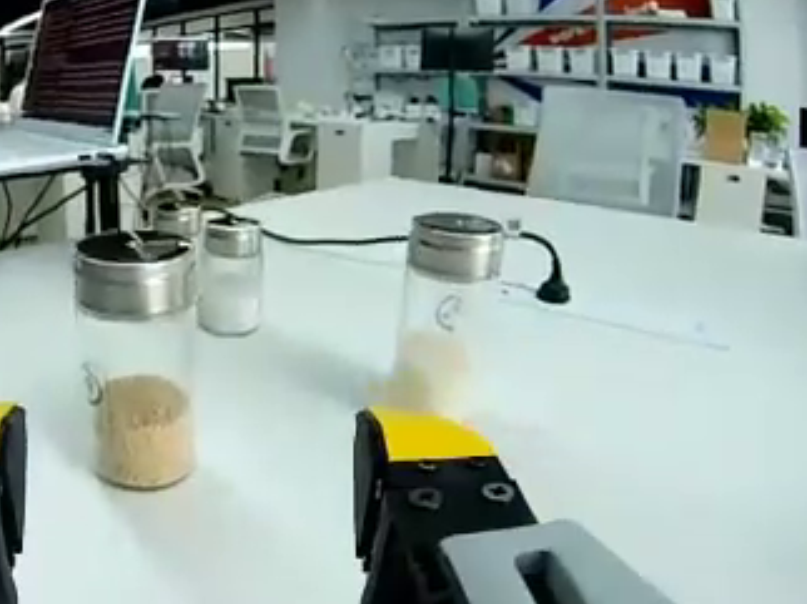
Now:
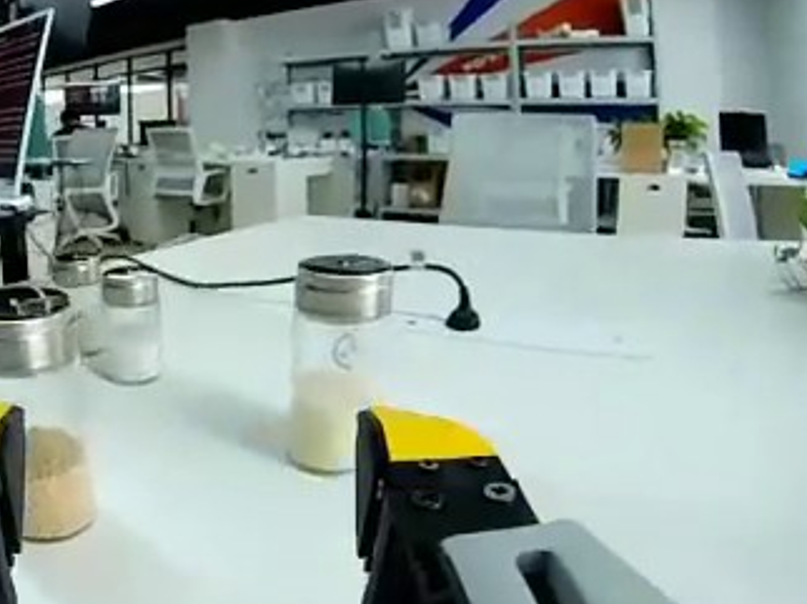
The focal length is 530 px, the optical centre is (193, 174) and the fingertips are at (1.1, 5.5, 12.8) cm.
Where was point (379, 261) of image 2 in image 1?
[491, 222]
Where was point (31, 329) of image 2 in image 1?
[151, 273]
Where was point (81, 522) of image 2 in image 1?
[181, 472]
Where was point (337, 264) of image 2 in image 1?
[450, 222]
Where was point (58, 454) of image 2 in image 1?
[164, 404]
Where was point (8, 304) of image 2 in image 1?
[126, 247]
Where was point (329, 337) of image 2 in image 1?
[435, 297]
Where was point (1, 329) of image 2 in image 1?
[120, 271]
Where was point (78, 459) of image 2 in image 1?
[183, 409]
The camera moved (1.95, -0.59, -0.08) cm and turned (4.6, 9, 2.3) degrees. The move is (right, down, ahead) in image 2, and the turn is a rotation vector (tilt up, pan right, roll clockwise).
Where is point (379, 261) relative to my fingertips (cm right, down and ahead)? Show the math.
Match in image 1: (491, 222)
Lens distortion: too large to triangulate
Depth by eye ≈ 28.2 cm
Right of the camera ≈ 10.4 cm
Down from the camera ≈ 4.9 cm
Offset = (right, down, depth) - fingertips = (10.4, 4.9, 28.2) - (1.1, 5.5, 12.8) = (9.3, -0.6, 15.4) cm
If I closed now, would that point be between the fingertips? no
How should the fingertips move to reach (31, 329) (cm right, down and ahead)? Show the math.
Match in image 1: (151, 273)
Lens distortion: too large to triangulate
Depth by eye ≈ 20.4 cm
Right of the camera ≈ -6.7 cm
Down from the camera ≈ 6.4 cm
Offset = (right, down, depth) - fingertips = (-6.7, 6.4, 20.4) - (1.1, 5.5, 12.8) = (-7.8, 0.9, 7.6) cm
If I closed now, would that point be between the fingertips? no
